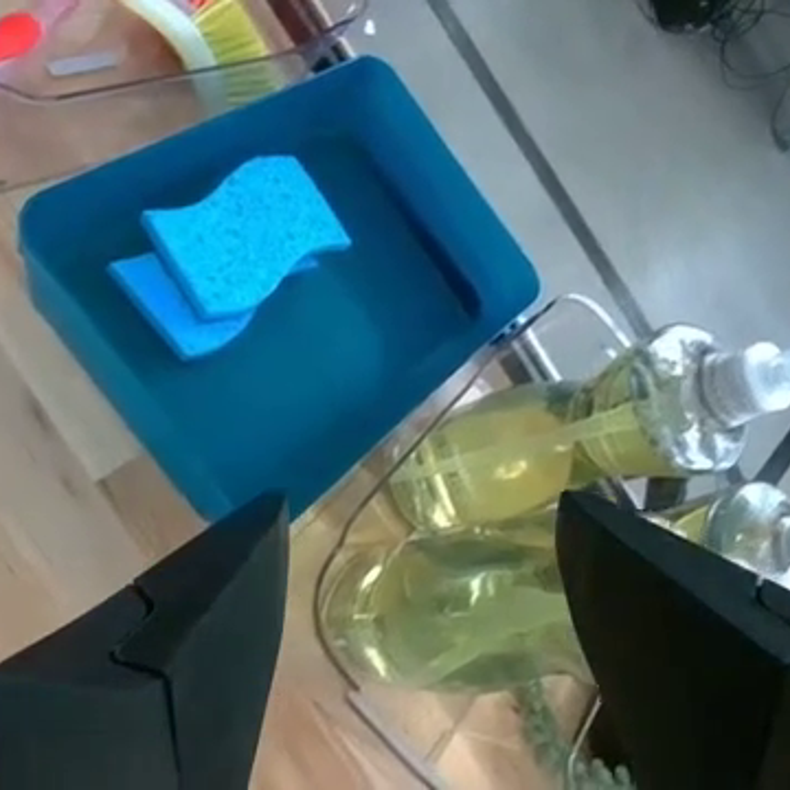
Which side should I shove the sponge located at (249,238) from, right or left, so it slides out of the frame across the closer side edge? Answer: Right
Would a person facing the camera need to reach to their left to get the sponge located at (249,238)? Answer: No
